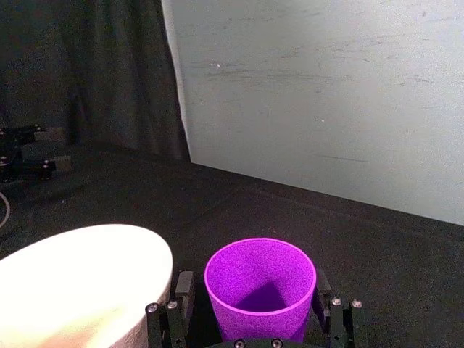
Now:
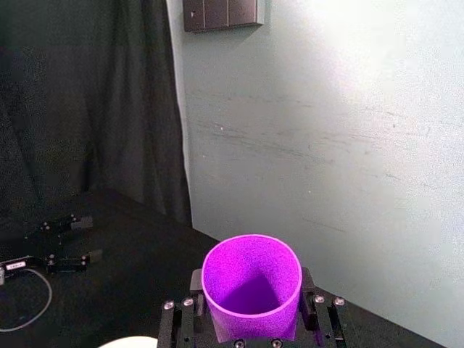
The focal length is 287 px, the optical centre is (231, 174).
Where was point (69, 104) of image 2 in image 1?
[44, 40]
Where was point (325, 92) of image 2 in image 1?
out of view
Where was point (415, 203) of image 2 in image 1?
[452, 109]
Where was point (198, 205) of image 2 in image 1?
[198, 161]
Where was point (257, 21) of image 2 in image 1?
out of view
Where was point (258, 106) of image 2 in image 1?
[258, 28]
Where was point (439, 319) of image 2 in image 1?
out of view
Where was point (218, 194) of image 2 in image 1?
[219, 144]
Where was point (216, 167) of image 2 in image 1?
[215, 112]
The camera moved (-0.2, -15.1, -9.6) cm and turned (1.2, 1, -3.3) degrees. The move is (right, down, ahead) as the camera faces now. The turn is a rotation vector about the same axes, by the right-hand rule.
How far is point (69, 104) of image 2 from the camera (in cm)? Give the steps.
Match in image 1: (44, 40)
Lens distortion: small
With the camera's turn undone = (44, 40) rotated by (-1.2, -1, 3.3) degrees = (47, 35)
Disparity in y = 35 − 104 = -69 px
Pixels from centre = 35 − 174 = -139 px
Depth = (focal length × move down − pixels from centre × move ahead) / disparity = (287 × (-15.1) − (-139) × (-9.6)) / (-69) = (-4333.7 − 1334.4) / (-69) = -5668.1 / (-69) = 82.1 cm
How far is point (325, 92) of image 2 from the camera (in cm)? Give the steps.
Match in image 1: out of view, so can't triangulate
Depth ≈ 68.4 cm
